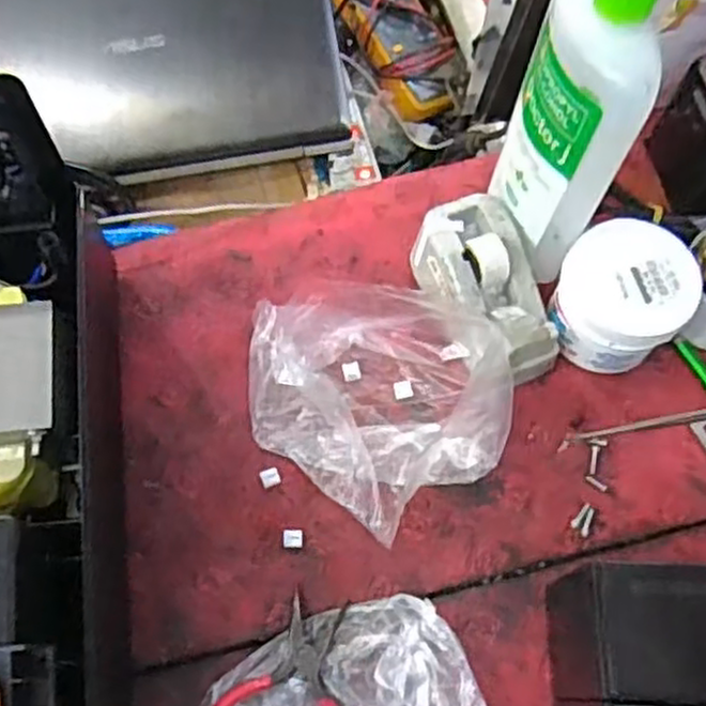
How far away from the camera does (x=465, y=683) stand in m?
0.423

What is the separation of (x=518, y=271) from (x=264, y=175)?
0.258 m

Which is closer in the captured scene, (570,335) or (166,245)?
(570,335)

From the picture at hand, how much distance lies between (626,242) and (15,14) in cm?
52.4

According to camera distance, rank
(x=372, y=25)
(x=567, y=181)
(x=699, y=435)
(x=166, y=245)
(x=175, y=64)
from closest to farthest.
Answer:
1. (x=567, y=181)
2. (x=699, y=435)
3. (x=166, y=245)
4. (x=175, y=64)
5. (x=372, y=25)

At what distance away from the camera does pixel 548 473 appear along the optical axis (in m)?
0.487

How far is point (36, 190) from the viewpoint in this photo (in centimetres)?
40.9

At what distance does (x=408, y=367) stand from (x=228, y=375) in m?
0.116

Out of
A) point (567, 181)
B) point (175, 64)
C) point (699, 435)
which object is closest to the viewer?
point (567, 181)

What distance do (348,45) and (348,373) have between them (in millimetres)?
511

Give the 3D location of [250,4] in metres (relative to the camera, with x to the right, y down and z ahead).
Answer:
(-0.086, -0.286, 0.678)

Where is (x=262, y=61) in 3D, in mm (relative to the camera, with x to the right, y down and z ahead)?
(-74, -233, 658)

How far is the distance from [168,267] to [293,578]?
227mm

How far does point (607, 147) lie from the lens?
42.3 centimetres

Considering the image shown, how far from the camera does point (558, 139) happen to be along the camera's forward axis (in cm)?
44.1

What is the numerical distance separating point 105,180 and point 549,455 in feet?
1.305

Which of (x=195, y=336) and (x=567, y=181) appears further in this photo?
(x=195, y=336)

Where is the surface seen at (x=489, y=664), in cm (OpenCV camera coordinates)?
(7.6, 17.5, 43.4)

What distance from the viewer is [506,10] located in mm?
612

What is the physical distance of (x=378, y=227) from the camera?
1.817 feet

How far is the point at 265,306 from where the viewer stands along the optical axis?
1.671 feet

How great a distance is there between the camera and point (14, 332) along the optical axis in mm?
386

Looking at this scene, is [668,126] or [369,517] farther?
[668,126]
